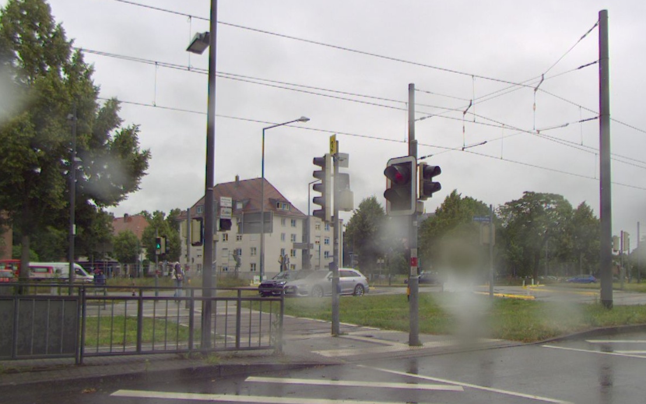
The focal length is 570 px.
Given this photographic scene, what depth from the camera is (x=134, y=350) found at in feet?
24.0

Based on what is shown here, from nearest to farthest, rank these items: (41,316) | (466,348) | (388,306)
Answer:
(41,316) < (466,348) < (388,306)

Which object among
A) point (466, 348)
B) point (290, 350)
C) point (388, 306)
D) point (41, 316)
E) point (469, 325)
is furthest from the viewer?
point (388, 306)

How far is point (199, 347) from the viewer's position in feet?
25.4

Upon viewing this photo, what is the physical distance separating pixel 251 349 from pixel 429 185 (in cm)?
405

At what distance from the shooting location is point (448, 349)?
929 cm

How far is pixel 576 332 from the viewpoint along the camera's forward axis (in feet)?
35.9

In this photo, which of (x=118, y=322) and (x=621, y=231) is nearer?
(x=118, y=322)

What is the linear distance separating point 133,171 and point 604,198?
71.9 feet

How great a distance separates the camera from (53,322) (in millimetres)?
6833

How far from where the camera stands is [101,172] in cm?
2975

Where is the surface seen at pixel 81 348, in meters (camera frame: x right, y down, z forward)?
(-3.58, 2.09, 8.32)

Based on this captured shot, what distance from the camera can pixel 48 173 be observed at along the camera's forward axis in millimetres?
26989

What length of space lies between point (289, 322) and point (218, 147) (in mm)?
6964

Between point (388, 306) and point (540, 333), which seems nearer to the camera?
point (540, 333)

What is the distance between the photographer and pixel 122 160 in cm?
2919

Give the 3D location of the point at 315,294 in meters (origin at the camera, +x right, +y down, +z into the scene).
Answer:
(-0.31, 3.55, 22.73)

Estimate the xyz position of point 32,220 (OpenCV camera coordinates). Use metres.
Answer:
(-14.31, 0.87, 28.24)

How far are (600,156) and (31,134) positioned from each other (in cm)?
2375

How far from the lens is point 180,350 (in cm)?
763

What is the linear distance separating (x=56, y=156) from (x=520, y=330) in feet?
80.7

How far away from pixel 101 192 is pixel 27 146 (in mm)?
5063

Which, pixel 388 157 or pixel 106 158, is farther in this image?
pixel 106 158
